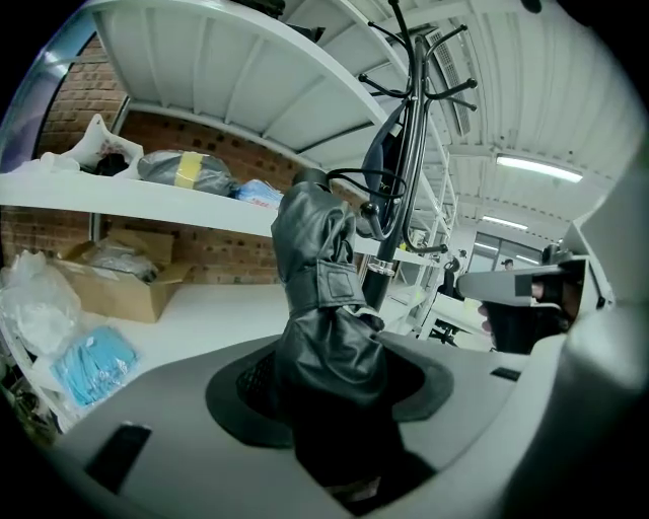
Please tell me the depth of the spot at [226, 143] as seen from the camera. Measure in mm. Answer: Roughly 602 millimetres.
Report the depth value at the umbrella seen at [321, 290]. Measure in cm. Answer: About 8.3 centimetres.
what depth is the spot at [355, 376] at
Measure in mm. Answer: The camera is 62 millimetres from the spot at [355, 376].
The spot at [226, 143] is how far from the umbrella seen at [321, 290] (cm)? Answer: Roughly 96.0 centimetres in a straight line.
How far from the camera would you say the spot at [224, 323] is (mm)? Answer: 502 millimetres from the camera.
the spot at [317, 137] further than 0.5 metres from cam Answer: yep
